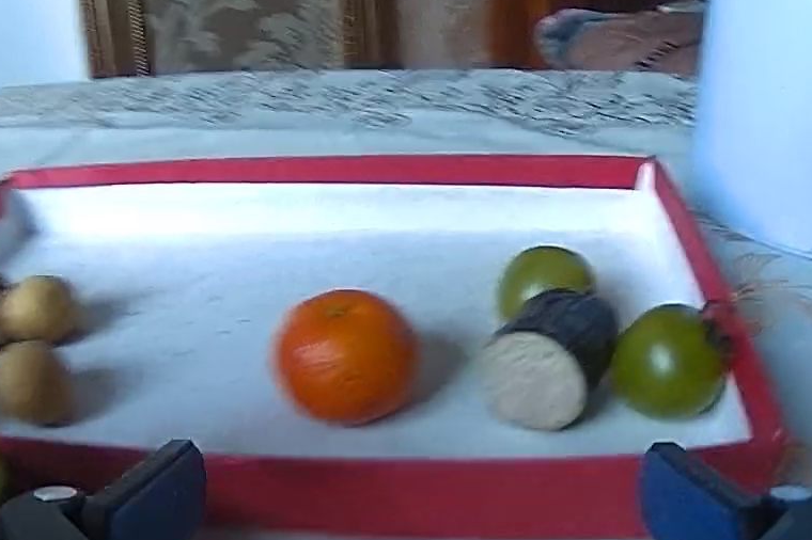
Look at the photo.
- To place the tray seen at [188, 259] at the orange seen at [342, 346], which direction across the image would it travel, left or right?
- right
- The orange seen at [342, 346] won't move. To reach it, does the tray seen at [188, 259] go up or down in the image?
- down
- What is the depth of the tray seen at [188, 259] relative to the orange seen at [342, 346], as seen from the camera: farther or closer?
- farther
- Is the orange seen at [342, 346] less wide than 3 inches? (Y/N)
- Y
